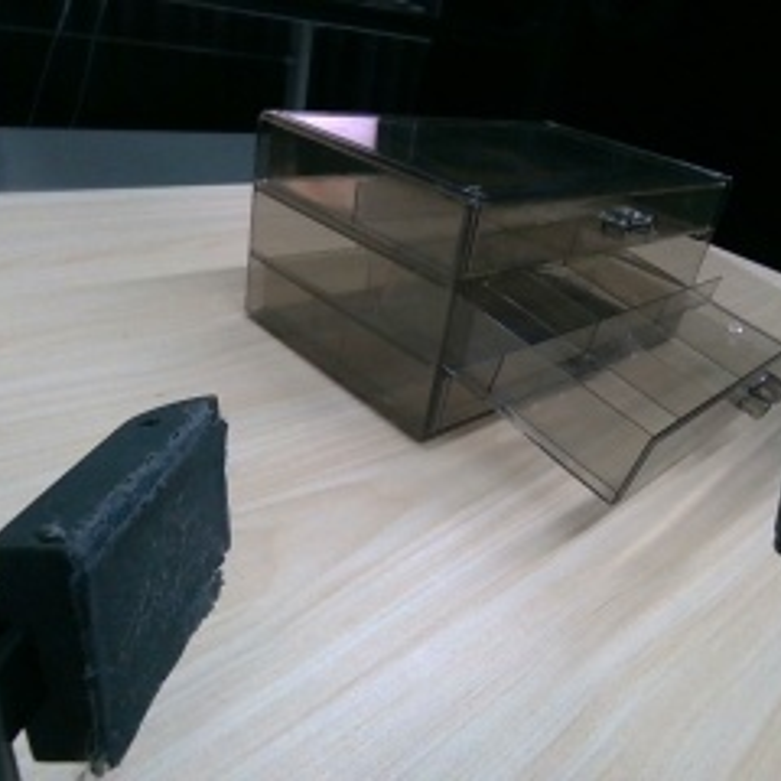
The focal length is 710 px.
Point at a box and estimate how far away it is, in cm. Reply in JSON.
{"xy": [479, 252], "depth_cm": 26.8}
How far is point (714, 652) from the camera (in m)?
0.240
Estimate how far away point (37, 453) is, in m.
0.251
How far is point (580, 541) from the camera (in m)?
0.275
